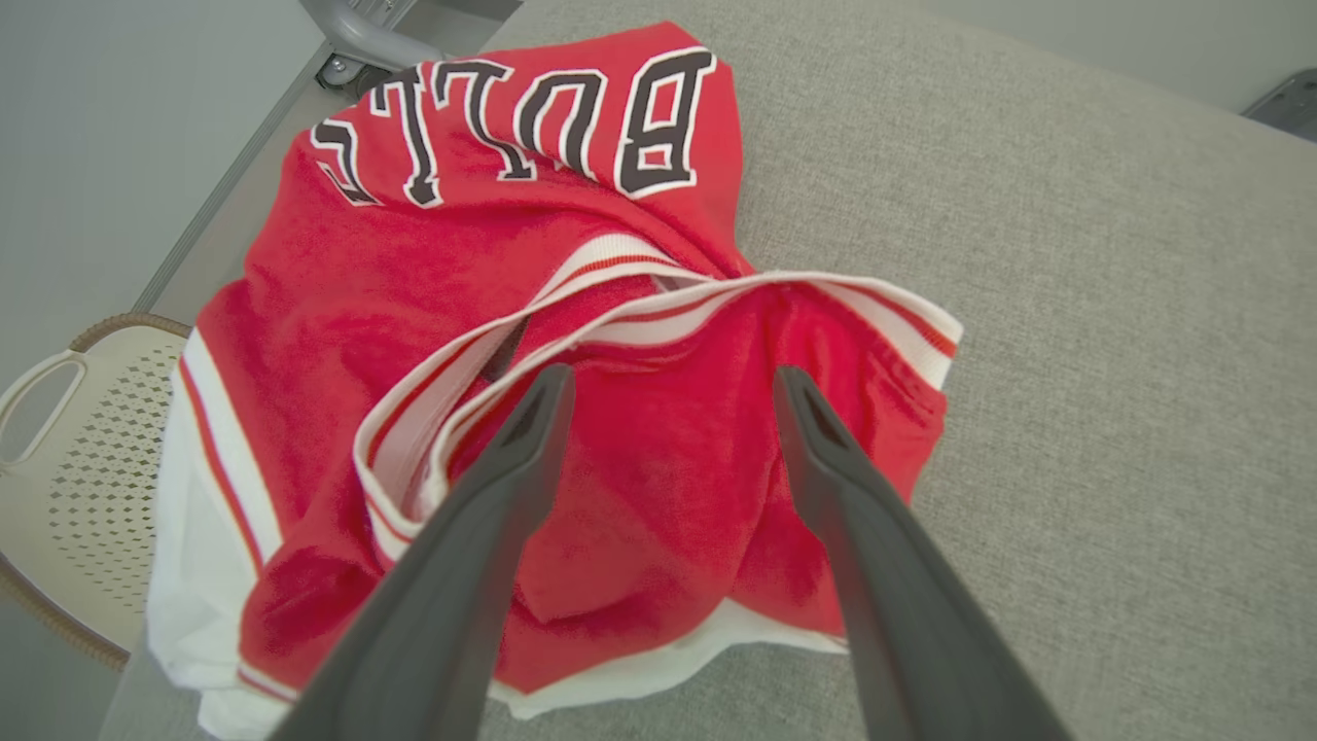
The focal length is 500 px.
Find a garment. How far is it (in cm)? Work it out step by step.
Position in the image: (463, 256)
Opposite edges: (483, 54), (591, 702)
Apparent size = sqrt((591 - 483)^2 + (702 - 54)^2) = 657 px
Actual size: about 20.3 cm
Depth = focal length * actual size / apparent size = 500 * 20.3 / 657 = 15.4 cm
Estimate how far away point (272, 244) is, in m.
0.169
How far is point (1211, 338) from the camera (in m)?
0.167
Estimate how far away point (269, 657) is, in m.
0.098
